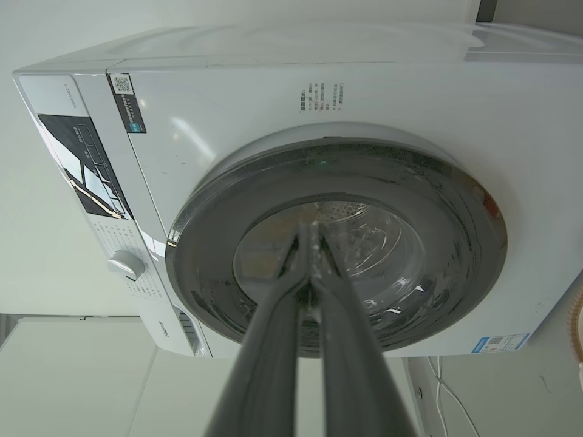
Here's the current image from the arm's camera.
> Compute the depth of point (x=263, y=171) in camera coordinates. A rough figure will do. Don't use digits.
three hundred thirteen millimetres
> Give an estimate of the distance between point (x=61, y=131) and point (x=170, y=206). A rough figure will do. Don't use digits.
one hundred fifty-five millimetres
> Figure out whether point (x=88, y=323) or point (x=186, y=185) is nearer the camera.
point (x=186, y=185)
> What distance separates point (x=263, y=171) from point (x=88, y=323)? A rough figure will do. Don't use digits.
one thousand seven hundred nine millimetres
> How far do you reckon point (x=303, y=97) is from point (x=401, y=79)? A rough figure will do. Don't use digits.
one hundred seven millimetres
> Tell me the distance from the viewpoint to point (x=170, y=206). A rough figure will do. Don't use digits.
four hundred sixteen millimetres
> How far is point (x=61, y=131) from where the picture was taken? A rough figure will do. Don't use digits.
three hundred sixty-eight millimetres
> Where along the depth axis is point (x=303, y=97), counting from the camera? A rough figure will do. Don't use digits.
three hundred twenty-one millimetres
